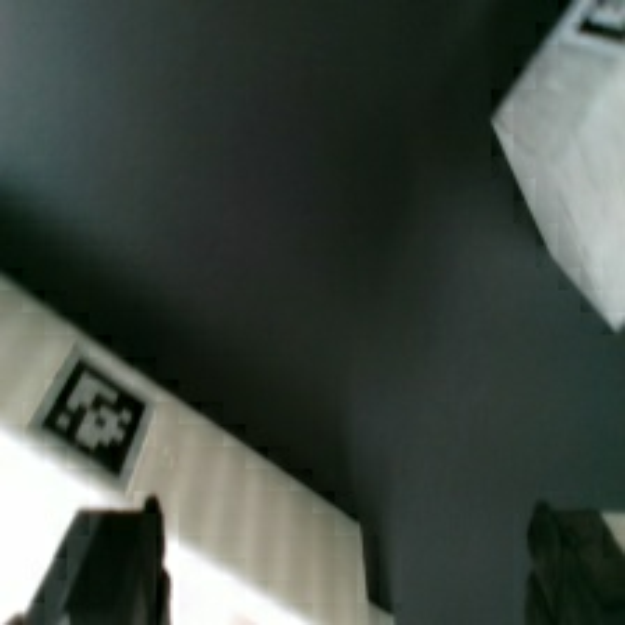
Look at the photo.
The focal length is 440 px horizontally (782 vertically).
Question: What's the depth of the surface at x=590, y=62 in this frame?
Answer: 9.8 centimetres

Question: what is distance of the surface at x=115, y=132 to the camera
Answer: 11.9 centimetres

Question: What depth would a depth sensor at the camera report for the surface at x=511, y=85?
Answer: 11.9 centimetres

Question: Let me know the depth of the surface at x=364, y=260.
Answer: 12.9 centimetres

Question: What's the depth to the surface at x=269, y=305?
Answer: 13.1 centimetres

